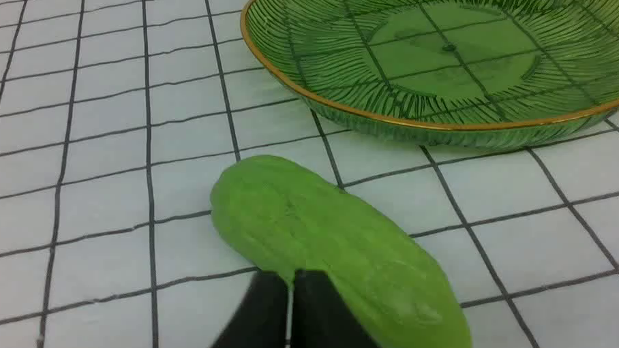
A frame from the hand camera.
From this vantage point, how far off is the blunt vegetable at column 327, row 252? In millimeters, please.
235 mm
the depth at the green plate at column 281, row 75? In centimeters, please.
31.3 cm
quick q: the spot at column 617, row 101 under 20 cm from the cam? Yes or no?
No
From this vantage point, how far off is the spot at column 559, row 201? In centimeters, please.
29.0 cm
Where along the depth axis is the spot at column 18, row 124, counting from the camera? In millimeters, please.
363 mm
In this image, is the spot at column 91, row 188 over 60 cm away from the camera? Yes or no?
No
